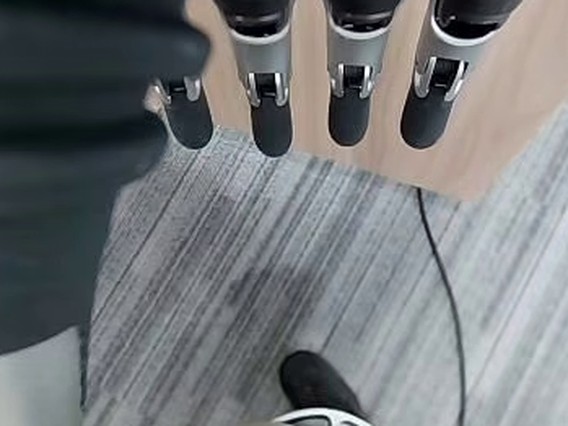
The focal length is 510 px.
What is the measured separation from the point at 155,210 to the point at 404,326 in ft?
1.124

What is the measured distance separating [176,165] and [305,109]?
220 mm

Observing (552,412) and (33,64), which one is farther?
(552,412)

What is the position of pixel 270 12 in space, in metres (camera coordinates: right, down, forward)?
(-0.004, -0.049, 0.130)

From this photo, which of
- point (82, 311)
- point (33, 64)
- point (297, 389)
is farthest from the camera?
point (297, 389)

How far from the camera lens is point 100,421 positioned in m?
0.591

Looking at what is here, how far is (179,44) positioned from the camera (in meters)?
0.064

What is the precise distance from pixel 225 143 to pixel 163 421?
35.9 cm

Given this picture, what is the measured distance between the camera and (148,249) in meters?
0.645

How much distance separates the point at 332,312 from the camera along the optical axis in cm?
62.0

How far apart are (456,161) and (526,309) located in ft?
0.714

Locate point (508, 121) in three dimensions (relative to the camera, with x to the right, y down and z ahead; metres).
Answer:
(0.184, -0.075, 0.445)

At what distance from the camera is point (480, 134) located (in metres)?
0.475

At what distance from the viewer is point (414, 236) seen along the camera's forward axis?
64.3 centimetres

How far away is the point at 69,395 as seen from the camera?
0.239 feet

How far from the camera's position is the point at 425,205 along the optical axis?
0.653m

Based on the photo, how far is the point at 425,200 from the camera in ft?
2.146

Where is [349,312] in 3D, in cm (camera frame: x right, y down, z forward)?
(7.8, 12.1, 62.0)

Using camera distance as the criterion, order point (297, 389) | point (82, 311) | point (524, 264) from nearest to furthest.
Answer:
1. point (82, 311)
2. point (297, 389)
3. point (524, 264)

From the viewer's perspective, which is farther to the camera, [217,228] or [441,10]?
[217,228]

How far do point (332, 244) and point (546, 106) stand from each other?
29.3 cm

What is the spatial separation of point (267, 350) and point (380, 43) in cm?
51.5

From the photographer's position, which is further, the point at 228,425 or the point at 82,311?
the point at 228,425
